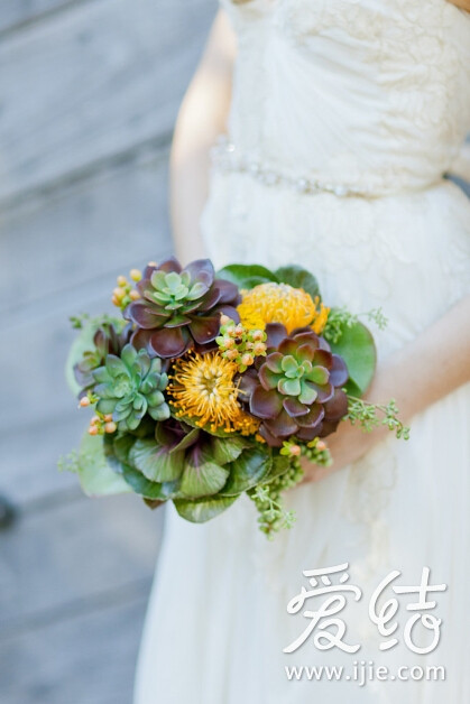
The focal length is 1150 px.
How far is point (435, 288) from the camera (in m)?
1.16
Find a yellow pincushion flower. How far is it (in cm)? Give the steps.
Pixel: (282, 307)
Endpoints: (240, 303), (328, 313)
Size in the image = sqrt((328 - 240)**2 + (313 - 303)**2) = 89 px
True size ~ 8.0 cm
Distance = focal length * true size / size in the image = 1150 * 8.0 / 89 = 103.4 cm
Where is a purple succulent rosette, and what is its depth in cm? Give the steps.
Pixel: (295, 387)
Endpoints: (296, 330), (296, 437)
Size in the image = 437 - 330 = 107 px
True size ~ 9.4 cm
Distance = focal length * true size / size in the image = 1150 * 9.4 / 107 = 101.0 cm
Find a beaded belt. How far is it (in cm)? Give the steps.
Pixel: (269, 175)
Endpoints: (211, 153), (366, 196)
Size in the image = sqrt((366 - 211)**2 + (196 - 153)**2) = 161 px
True size ~ 17.4 cm
Distance = focal length * true size / size in the image = 1150 * 17.4 / 161 = 124.3 cm
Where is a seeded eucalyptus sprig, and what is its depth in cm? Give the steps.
Pixel: (274, 501)
Endpoints: (264, 533), (294, 459)
Size in the image = sqrt((294 - 264)**2 + (533 - 459)**2) = 80 px
True size ~ 7.4 cm
Distance = focal length * true size / size in the image = 1150 * 7.4 / 80 = 106.4 cm
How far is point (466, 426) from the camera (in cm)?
114.9
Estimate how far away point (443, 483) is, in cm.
113.2
